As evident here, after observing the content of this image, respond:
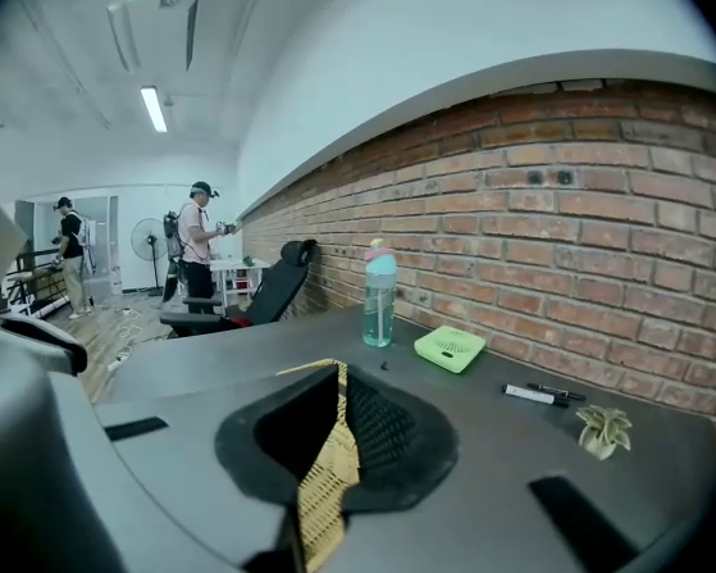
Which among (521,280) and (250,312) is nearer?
(521,280)

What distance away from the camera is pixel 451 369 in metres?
0.393

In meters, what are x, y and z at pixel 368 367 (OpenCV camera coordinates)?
(0.024, 0.181, 0.419)

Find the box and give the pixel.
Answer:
(324,477)

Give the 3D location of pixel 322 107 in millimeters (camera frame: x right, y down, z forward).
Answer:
(-164, -855, 701)

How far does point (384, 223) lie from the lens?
71.5 cm

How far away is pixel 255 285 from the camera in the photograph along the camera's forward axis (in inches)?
75.17

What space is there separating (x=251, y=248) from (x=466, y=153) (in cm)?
317.4

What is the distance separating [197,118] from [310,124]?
3503 mm

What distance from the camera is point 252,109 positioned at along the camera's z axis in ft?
6.724

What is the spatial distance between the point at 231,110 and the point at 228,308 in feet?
10.560

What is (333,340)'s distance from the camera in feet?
1.726

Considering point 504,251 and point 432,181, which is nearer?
point 504,251

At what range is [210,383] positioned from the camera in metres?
0.303

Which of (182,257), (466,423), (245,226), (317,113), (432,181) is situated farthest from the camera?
(245,226)

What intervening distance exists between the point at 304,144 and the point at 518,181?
0.994 meters

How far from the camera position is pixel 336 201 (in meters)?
0.936

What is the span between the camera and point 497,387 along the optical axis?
0.335 m
